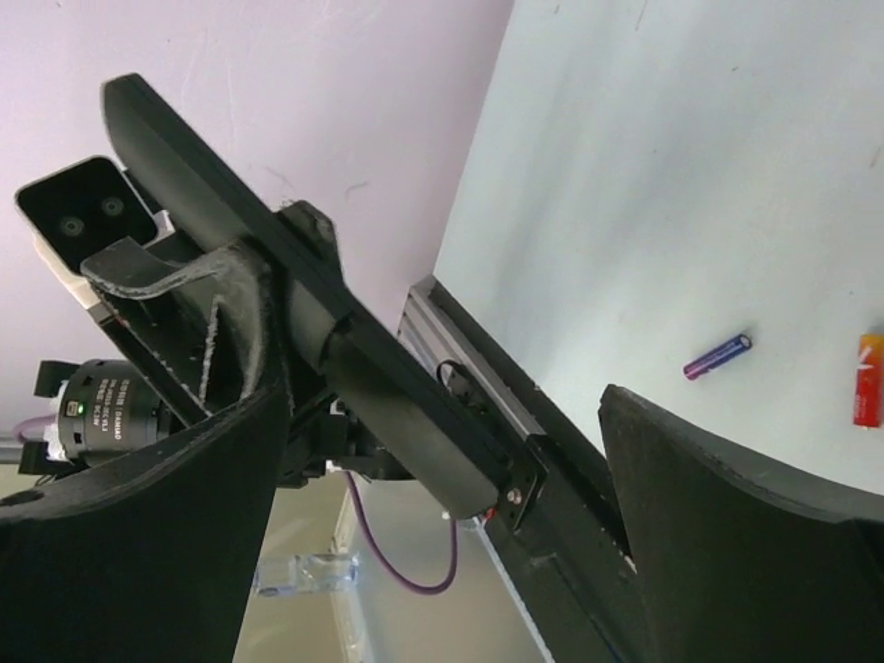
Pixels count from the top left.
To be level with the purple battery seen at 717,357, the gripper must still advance 108 millimeters.
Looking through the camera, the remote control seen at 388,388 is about 131 millimeters away.
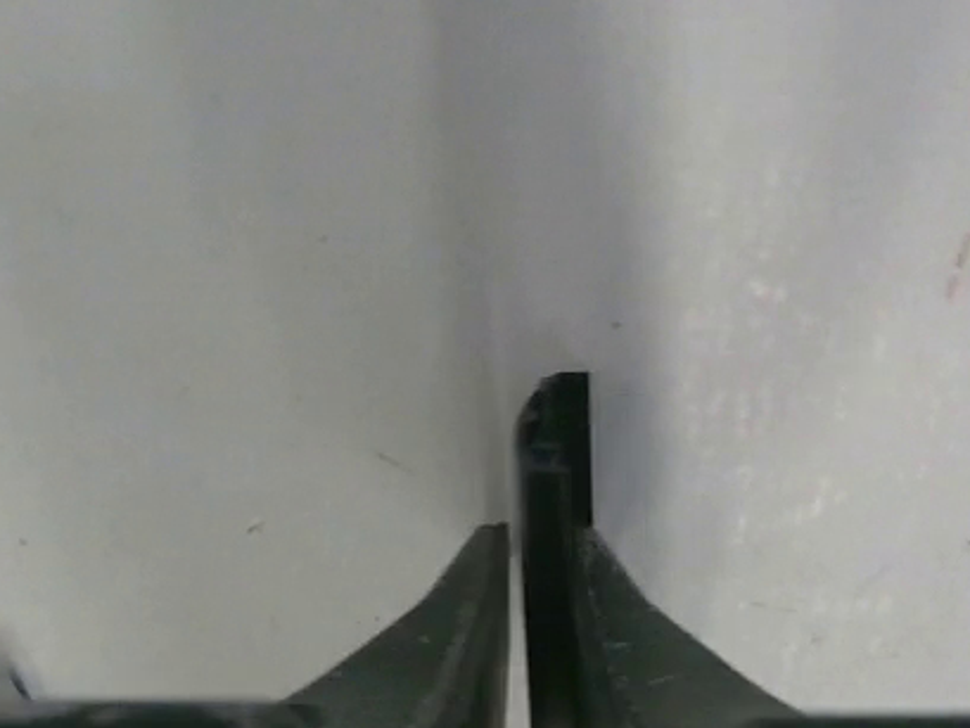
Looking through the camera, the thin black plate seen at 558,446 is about 137 millimeters away.
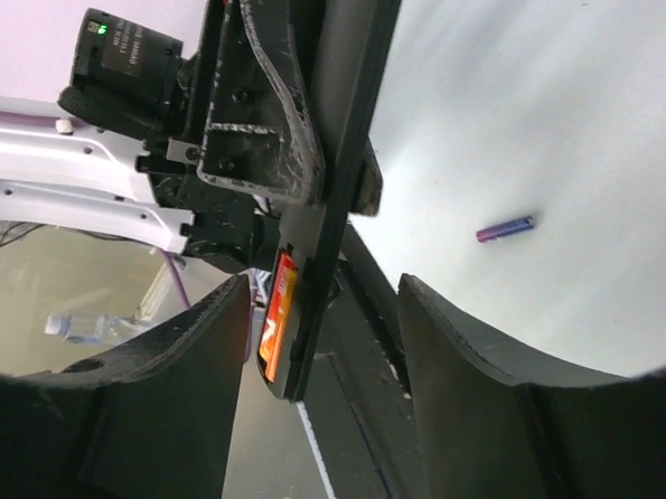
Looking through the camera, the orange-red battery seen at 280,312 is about 156 millimeters away.
